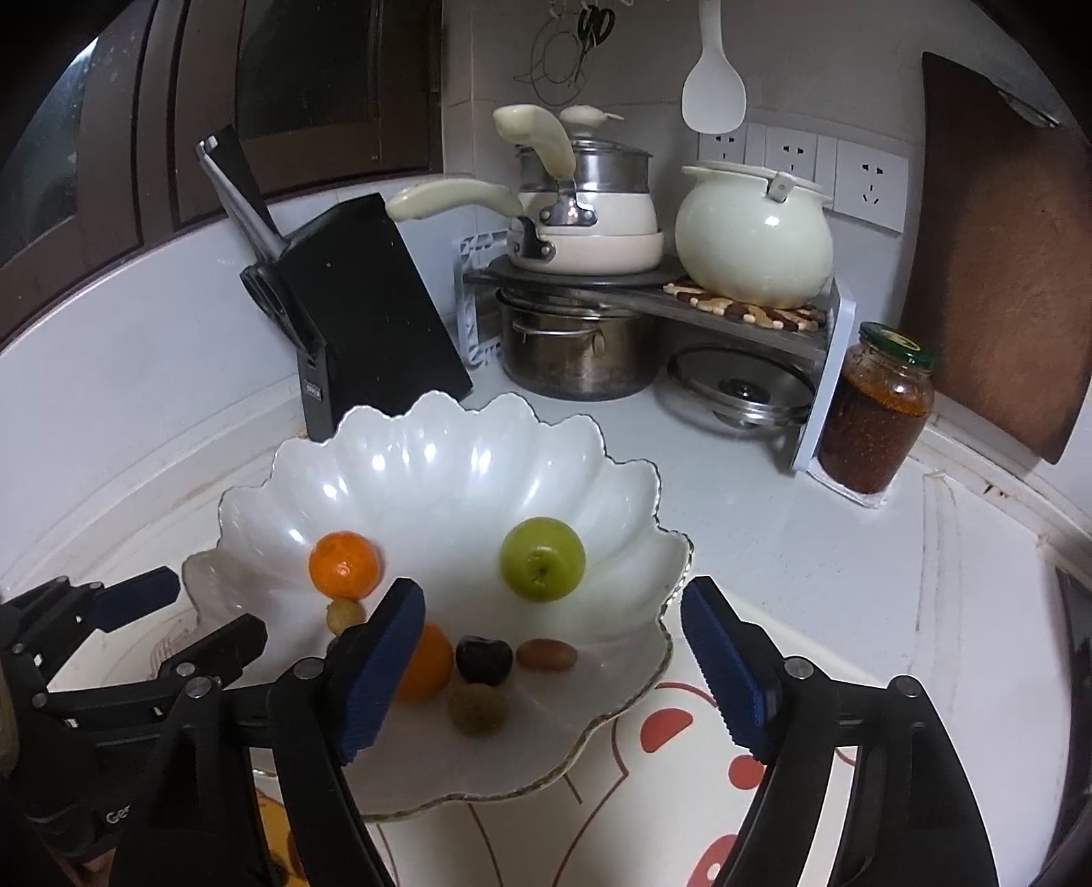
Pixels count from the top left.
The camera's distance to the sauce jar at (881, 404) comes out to 26.9 centimetres.
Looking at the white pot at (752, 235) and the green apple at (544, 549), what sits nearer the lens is the green apple.
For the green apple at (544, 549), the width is 4.7 centimetres.
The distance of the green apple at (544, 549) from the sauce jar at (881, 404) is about 29.8 centimetres.
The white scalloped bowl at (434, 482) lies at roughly 30.8 centimetres from the camera.
